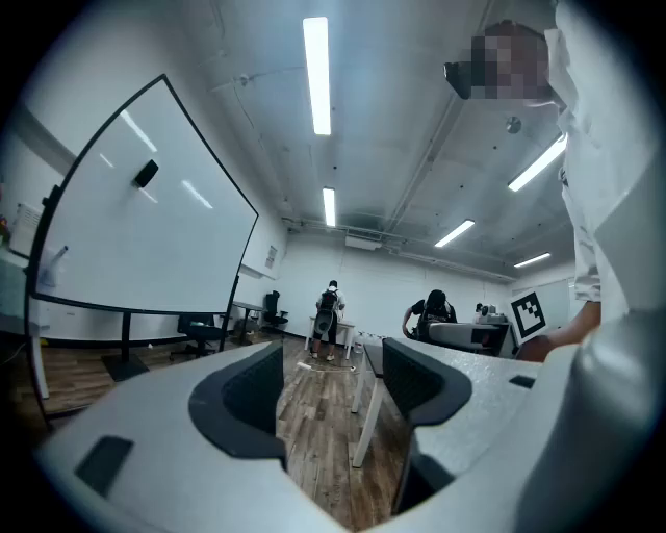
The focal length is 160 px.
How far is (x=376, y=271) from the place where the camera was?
192.38 inches

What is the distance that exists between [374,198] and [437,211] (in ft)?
5.71

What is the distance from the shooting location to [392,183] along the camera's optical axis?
295.8 cm

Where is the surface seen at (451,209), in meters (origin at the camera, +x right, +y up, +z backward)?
(2.923, 1.398, -3.341)

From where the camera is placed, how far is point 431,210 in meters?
3.58

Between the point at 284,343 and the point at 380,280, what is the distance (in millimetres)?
3274

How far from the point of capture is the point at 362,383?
4.785 feet

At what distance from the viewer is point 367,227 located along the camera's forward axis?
15.475 feet

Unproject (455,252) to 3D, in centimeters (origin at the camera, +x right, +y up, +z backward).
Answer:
(429.9, 45.0, -485.2)

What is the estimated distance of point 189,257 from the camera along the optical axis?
0.73 metres

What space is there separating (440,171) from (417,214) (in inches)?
58.76

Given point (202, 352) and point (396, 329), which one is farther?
point (396, 329)

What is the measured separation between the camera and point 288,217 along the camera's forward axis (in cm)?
428.8

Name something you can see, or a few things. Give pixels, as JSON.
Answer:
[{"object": "whiteboard", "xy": [134, 228]}]

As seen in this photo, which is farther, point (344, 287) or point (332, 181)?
point (344, 287)

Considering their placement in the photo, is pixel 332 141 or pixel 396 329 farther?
pixel 396 329

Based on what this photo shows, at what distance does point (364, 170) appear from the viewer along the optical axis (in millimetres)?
2750

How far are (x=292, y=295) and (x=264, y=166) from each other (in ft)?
11.56
